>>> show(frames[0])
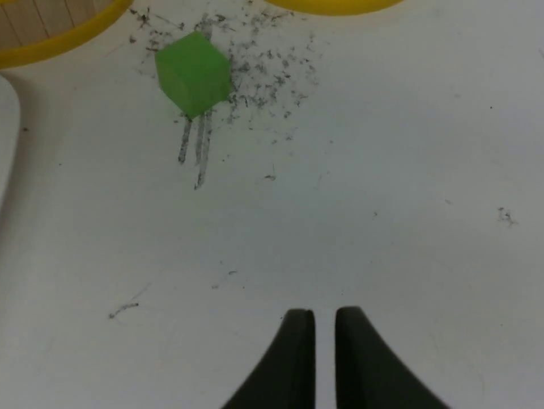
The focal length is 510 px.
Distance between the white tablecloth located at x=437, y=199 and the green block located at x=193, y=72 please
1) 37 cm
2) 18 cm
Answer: 2)
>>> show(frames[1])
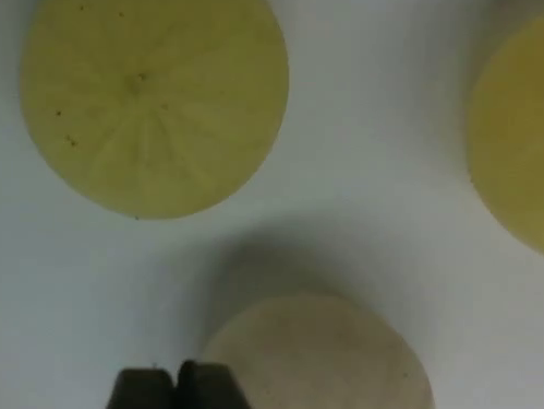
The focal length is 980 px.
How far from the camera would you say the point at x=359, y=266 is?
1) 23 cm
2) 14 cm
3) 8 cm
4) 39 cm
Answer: 1)
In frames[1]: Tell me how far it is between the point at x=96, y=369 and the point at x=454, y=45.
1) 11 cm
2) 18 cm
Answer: 1)
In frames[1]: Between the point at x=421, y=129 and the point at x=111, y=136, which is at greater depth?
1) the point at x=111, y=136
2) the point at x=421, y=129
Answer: 2)
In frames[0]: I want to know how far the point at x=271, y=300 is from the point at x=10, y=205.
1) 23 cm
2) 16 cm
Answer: 2)
